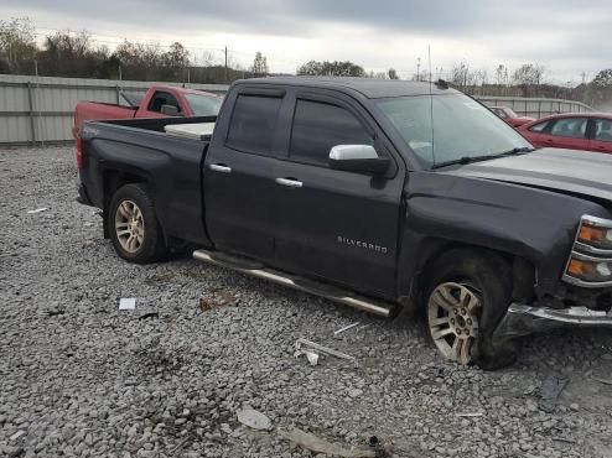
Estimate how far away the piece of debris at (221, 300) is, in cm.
550.4
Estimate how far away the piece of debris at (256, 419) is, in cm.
365.2
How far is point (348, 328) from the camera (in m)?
4.918
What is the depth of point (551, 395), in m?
4.008
